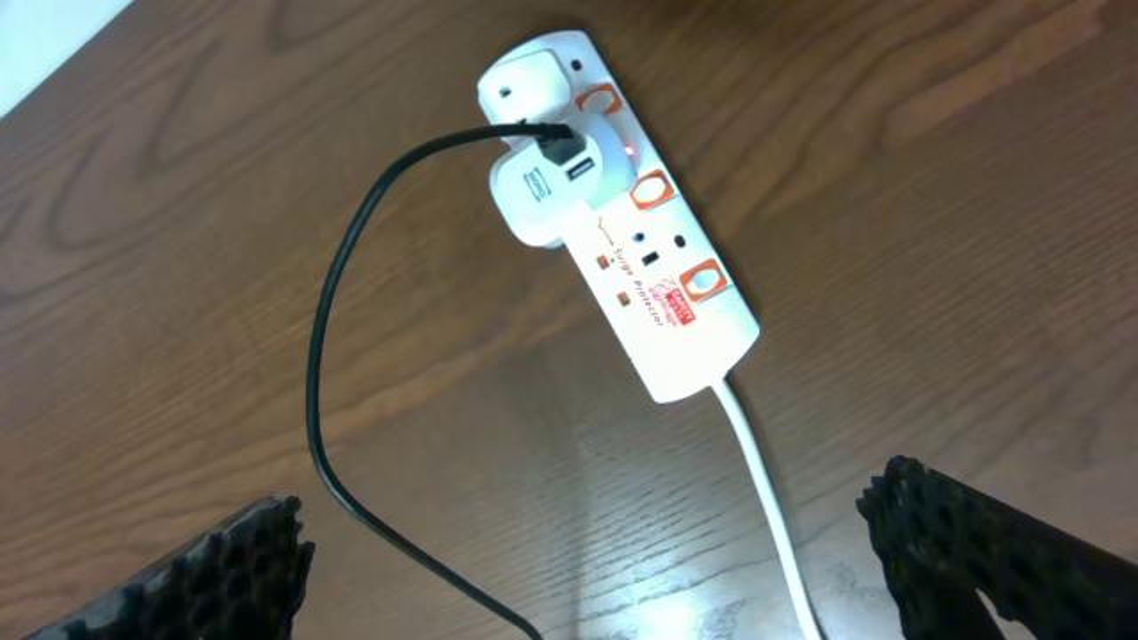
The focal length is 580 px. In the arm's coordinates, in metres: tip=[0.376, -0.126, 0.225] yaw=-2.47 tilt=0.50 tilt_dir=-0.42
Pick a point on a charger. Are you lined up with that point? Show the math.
Charger: pixel (605, 164)
Spot straight below the gripper: (664, 388)
Error right in the image ≈ -0.024 m
Error up in the image ≈ 0.108 m
Image right, in the arm's axes = (cos(yaw), sin(yaw)) = (cos(-2.47), sin(-2.47)) = (-0.783, -0.622)
Image up, in the arm's axes = (-sin(yaw), cos(yaw)) = (0.622, -0.783)
Move = error right × image right + error up × image up = -0.024 × (-0.783, -0.622) + 0.108 × (0.622, -0.783) = (0.086, -0.070) m
New position = tip + move = (0.376, -0.126) + (0.086, -0.070) = (0.462, -0.196) m
Distance to move = √(0.086² + (-0.070)²) = 0.111 m
Lined up (within 0.02 m)? 0.111 ≥ 0.02, so no
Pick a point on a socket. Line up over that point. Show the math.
Socket: pixel (662, 306)
Spot straight below the gripper: (664, 388)
Error right in the image ≈ -0.001 m
Error up in the image ≈ 0.042 m
Image right, in the arm's axes = (cos(yaw), sin(yaw)) = (cos(-2.47), sin(-2.47)) = (-0.783, -0.622)
Image up, in the arm's axes = (-sin(yaw), cos(yaw)) = (0.622, -0.783)
Move = error right × image right + error up × image up = -0.001 × (-0.783, -0.622) + 0.042 × (0.622, -0.783) = (0.027, -0.032) m
New position = tip + move = (0.376, -0.126) + (0.027, -0.032) = (0.403, -0.158) m
Distance to move = √(0.027² + (-0.032)²) = 0.042 m
Already lined up (within 0.02 m)? 0.042 ≥ 0.02, so no
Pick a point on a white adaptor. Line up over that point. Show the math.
White adaptor: pixel (532, 201)
Spot straight below the gripper: (664, 388)
Error right in the image ≈ -0.060 m
Error up in the image ≈ 0.091 m
Image right, in the arm's axes = (cos(yaw), sin(yaw)) = (cos(-2.47), sin(-2.47)) = (-0.783, -0.622)
Image up, in the arm's axes = (-sin(yaw), cos(yaw)) = (0.622, -0.783)
Move = error right × image right + error up × image up = -0.060 × (-0.783, -0.622) + 0.091 × (0.622, -0.783) = (0.104, -0.034) m
New position = tip + move = (0.376, -0.126) + (0.104, -0.034) = (0.480, -0.160) m
Distance to move = √(0.104² + (-0.034)²) = 0.109 m
Already lined up (within 0.02 m)? 0.109 ≥ 0.02, so no
